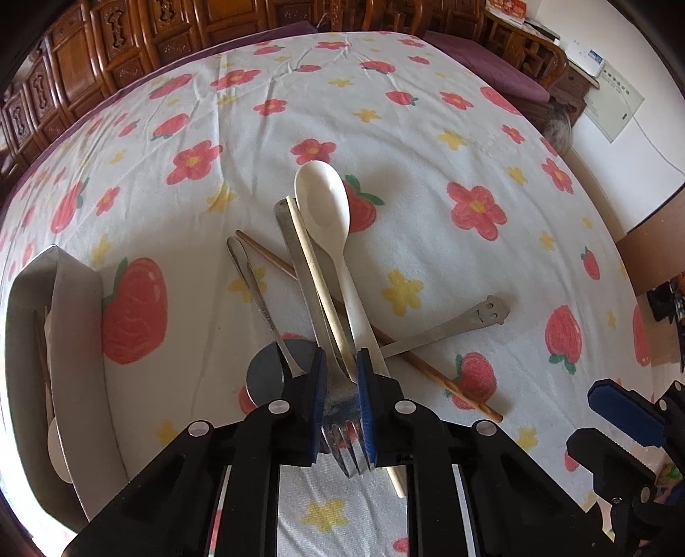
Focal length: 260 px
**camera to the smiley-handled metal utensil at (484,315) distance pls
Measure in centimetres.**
14.8 centimetres.

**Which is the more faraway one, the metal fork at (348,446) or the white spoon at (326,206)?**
The white spoon.

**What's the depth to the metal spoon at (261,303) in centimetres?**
14.9 centimetres.

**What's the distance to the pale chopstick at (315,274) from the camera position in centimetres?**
14.6 centimetres.

